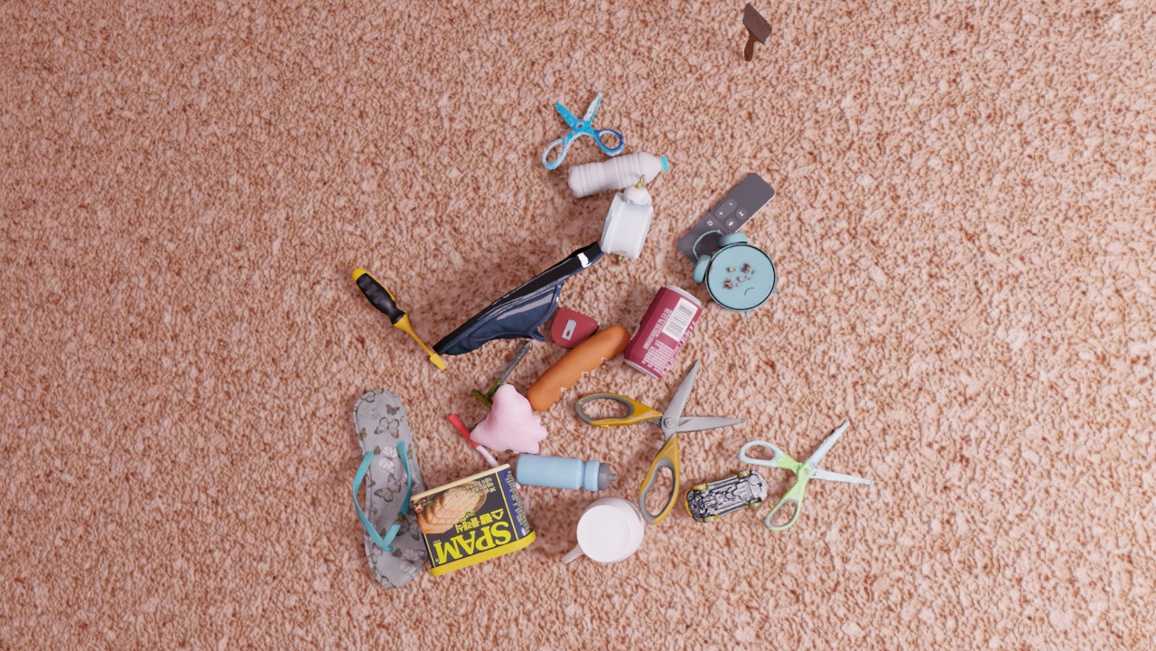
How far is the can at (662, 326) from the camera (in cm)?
107.7
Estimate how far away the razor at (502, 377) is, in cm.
113.0
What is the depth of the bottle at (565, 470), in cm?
108.3
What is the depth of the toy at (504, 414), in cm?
109.7
